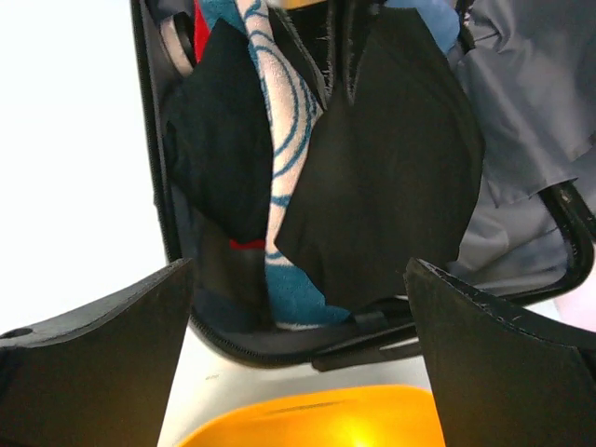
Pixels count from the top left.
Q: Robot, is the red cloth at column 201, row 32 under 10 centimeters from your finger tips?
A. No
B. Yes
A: A
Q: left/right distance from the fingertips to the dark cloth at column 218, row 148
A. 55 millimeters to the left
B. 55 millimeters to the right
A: A
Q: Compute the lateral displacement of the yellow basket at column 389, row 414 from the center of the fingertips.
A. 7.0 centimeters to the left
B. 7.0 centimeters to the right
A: B
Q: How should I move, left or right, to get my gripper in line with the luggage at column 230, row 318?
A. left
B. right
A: A
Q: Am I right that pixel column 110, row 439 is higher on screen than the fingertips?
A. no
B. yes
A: A
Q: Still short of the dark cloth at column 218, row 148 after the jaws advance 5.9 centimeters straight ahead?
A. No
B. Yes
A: B
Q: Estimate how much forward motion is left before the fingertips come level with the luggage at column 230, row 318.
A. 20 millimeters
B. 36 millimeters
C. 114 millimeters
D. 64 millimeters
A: A
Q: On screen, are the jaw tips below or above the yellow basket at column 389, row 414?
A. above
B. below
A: A
